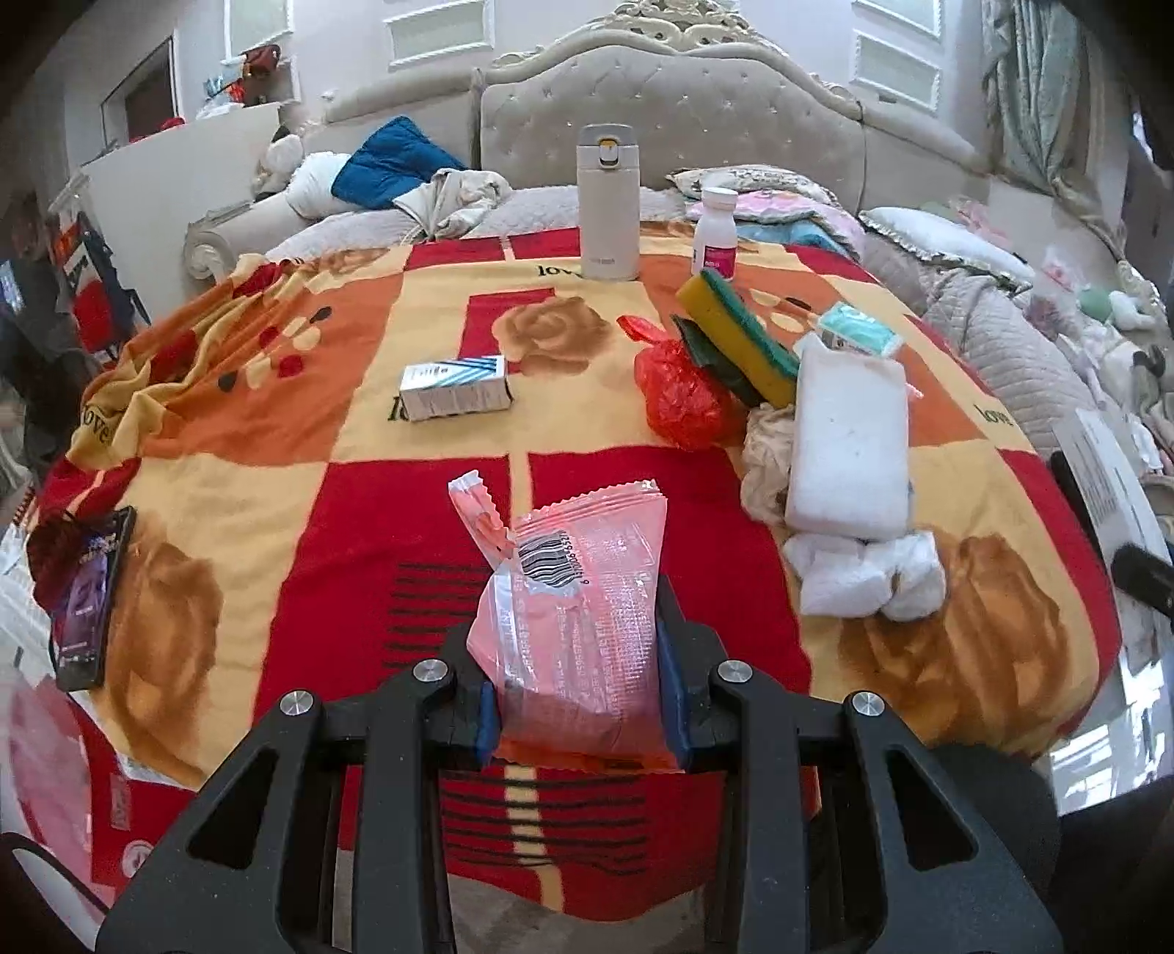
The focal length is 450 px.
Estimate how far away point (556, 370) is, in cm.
32.9
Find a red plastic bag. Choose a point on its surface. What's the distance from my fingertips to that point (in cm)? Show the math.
Where the fingertips would meet: at (579, 598), depth: about 13.1 cm
Red plastic bag: at (690, 409), depth: about 23.6 cm
Ahead = object depth - fingertip depth = 23.6 - 13.1 = 10.5 cm
Right of the fingertips: about 6.0 cm
Down from the fingertips: about -7.3 cm
Total distance = sqrt(ahead^2 + right^2 + down^2) = sqrt(10.5^2 + 6.0^2 + (-7.3)^2) = 14.1 cm
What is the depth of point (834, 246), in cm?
86.3
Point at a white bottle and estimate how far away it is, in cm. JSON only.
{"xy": [609, 153], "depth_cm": 34.0}
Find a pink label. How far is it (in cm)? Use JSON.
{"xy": [723, 256], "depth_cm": 43.1}
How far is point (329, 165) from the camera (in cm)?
128.5
